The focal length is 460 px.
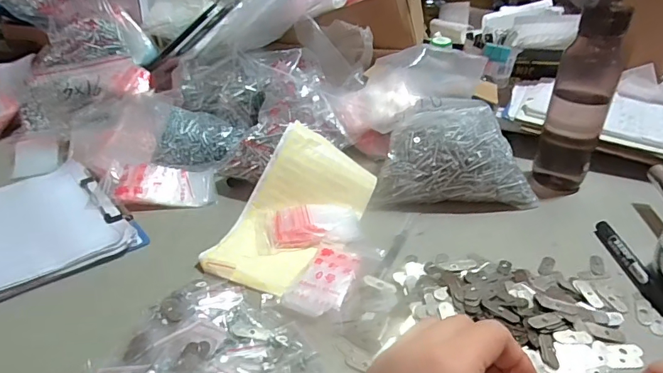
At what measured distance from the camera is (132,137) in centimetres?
57.9

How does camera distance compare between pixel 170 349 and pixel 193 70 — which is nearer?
pixel 170 349

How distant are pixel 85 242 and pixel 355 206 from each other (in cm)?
29.5

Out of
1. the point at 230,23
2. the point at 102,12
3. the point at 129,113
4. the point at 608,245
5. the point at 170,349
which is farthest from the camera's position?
the point at 102,12

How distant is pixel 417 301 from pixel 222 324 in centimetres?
16.9

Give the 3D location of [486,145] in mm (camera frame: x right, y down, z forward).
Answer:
(183, -48, 540)

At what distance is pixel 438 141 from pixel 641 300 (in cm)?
25.3

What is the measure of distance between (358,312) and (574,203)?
0.351 meters

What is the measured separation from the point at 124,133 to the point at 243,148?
156 mm

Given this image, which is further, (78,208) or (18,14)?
(18,14)

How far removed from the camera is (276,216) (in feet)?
1.682

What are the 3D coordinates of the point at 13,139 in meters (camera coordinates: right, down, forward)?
(-0.477, -0.071, 0.686)

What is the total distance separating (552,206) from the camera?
1.919 feet

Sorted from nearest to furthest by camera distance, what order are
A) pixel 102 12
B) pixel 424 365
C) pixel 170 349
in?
1. pixel 424 365
2. pixel 170 349
3. pixel 102 12

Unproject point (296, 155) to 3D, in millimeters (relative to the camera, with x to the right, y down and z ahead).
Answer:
(-42, -37, 546)

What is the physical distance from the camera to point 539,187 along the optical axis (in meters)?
0.617

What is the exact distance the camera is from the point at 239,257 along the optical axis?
18.38 inches

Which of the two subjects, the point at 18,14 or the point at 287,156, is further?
the point at 18,14

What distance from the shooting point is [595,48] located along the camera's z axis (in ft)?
1.718

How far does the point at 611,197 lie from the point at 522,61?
342mm

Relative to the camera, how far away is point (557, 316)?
15.59 inches

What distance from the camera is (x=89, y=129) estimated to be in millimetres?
647

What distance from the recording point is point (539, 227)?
540 mm
